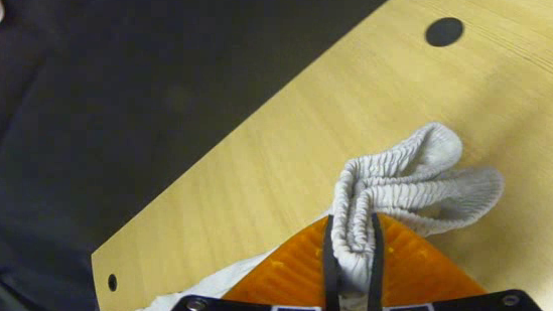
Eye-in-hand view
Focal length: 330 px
<question>Give me the direct distance from the surface at (333, 266) to the surface at (404, 54). (Unit: centimeters)</question>
<answer>37.2 cm</answer>
<question>Give the 3D distance separating the surface at (312, 266) and the surface at (202, 118). (Unit: centimeters)</question>
<answer>41.9 cm</answer>
<question>Tell me which of the surface at (333, 266) and the surface at (342, 40) sits nearer to the lens.</question>
<answer>the surface at (333, 266)</answer>
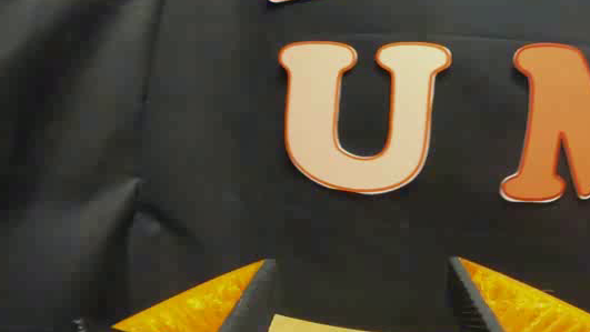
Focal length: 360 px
<question>Give me the direct distance from the surface at (502, 91) to the surface at (137, 131). (Unit: centimeters)</question>
<answer>80.4 cm</answer>
<question>Give the 3D distance separating the surface at (420, 263) and the surface at (502, 122). (Unit: centimeters)</question>
<answer>37.0 cm</answer>
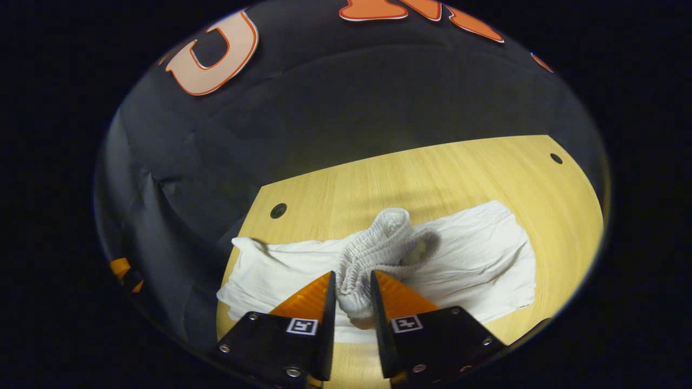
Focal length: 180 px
<question>Give me the direct distance from the surface at (405, 260) to the surface at (383, 153). (Unit: centimeters)</question>
<answer>34.2 cm</answer>
<question>Give the 3D distance separating the surface at (264, 138) and the surface at (265, 195). (Unit: centimeters)</question>
<answer>24.2 cm</answer>
